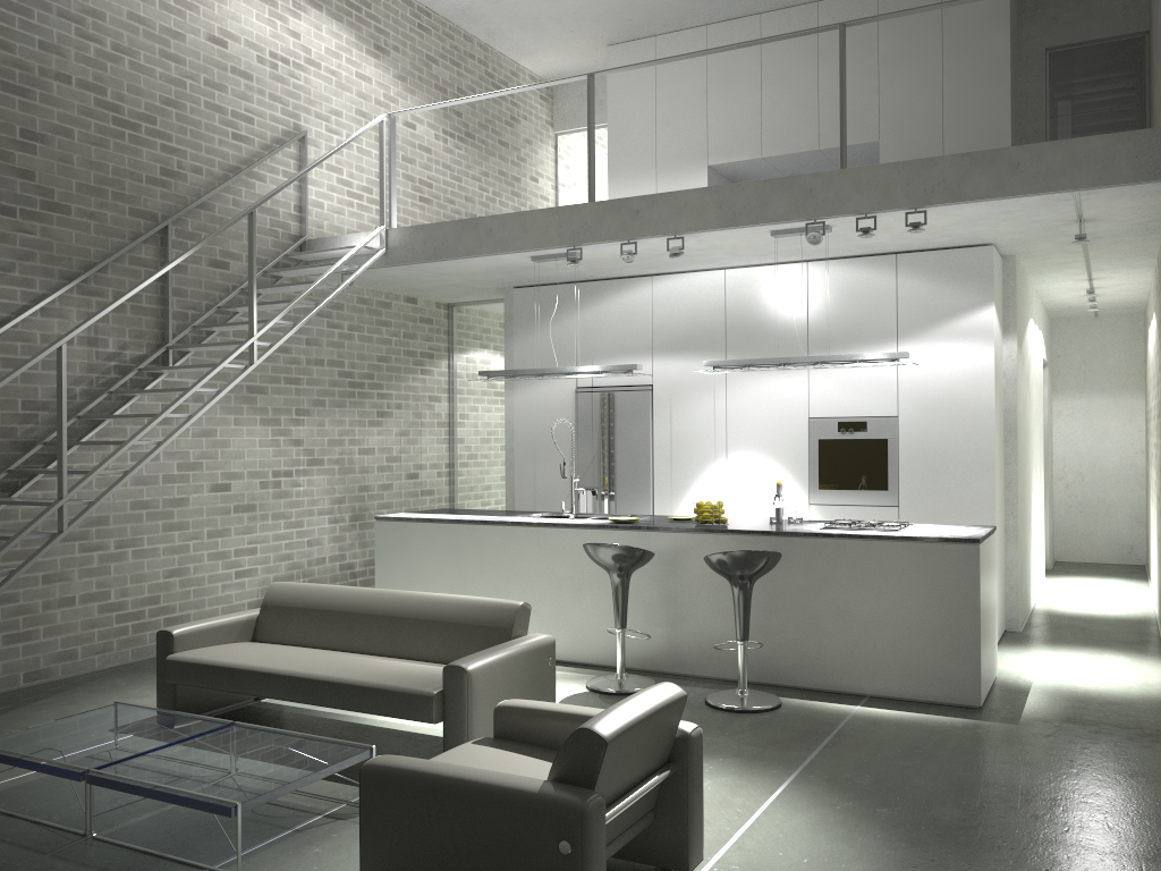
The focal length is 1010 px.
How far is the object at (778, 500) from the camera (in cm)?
690.2
